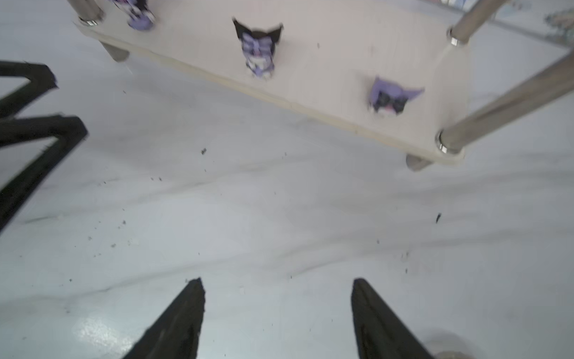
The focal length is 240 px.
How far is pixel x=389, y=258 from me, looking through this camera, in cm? 30.9 cm
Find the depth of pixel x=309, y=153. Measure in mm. 329 mm
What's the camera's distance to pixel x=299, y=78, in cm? 28.0 cm
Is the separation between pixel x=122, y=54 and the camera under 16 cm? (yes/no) No
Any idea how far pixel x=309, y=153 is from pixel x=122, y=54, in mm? 306 mm
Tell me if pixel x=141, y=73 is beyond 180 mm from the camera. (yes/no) Yes
